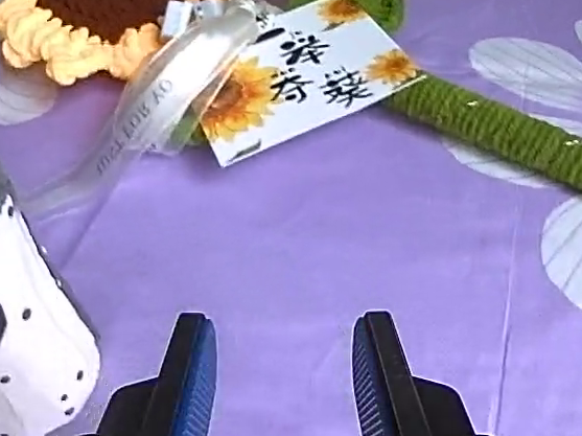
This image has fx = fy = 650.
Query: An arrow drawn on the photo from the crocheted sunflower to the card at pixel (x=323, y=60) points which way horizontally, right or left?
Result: right
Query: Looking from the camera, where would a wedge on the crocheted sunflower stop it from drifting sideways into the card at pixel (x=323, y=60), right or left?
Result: right
